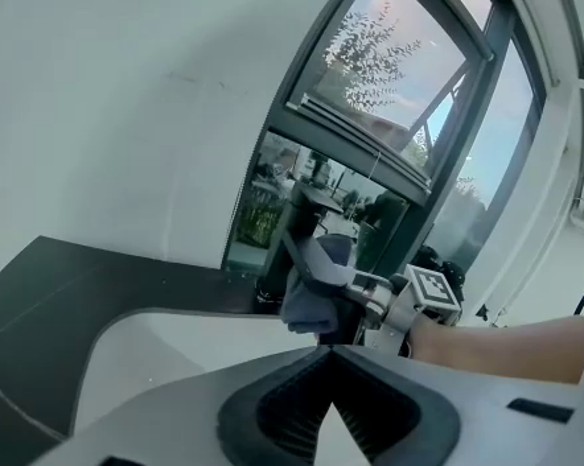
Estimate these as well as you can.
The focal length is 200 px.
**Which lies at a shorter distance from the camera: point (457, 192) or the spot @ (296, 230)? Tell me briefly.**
The spot @ (296, 230), by the look of it.

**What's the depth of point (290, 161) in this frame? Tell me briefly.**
Somewhere near 69.8 centimetres.

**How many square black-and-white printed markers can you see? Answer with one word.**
One

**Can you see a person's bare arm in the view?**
Yes, a bare arm reaches in from the right side.

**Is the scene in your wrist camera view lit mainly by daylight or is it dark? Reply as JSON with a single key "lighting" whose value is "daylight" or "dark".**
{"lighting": "daylight"}

